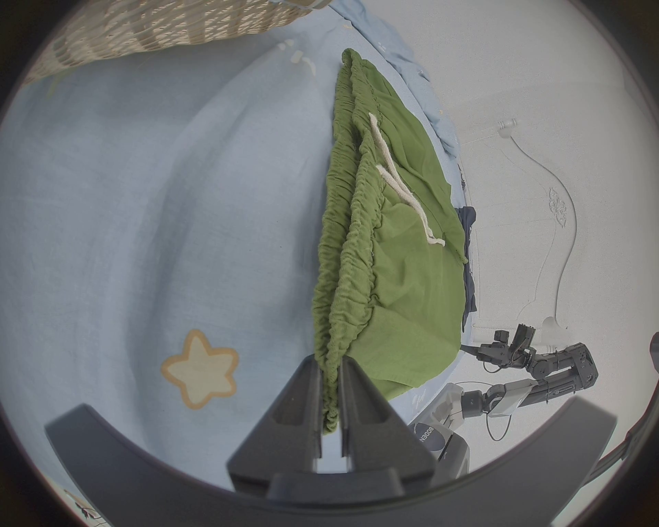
Checking: how far is point (295, 352) from my camera right now?
Answer: From where the picture was taken, point (295, 352) is about 9.6 centimeters away.
How far does point (315, 120) lie from the point of view of this shot?
Answer: Measured from the camera, point (315, 120) is 11.6 centimeters away.
how far is it point (312, 120) to point (302, 108)
Answer: Between point (312, 120) and point (302, 108), the distance is 1.2 centimeters.
depth from camera for point (302, 108)
Answer: From the look of it, point (302, 108) is 10.8 centimeters from the camera.
What's the depth of point (267, 270) in this frame?
Answer: Point (267, 270) lies at roughly 8.8 centimeters from the camera.
Is point (350, 258) less than 18 centimeters away from where the picture was taken?
Answer: Yes.
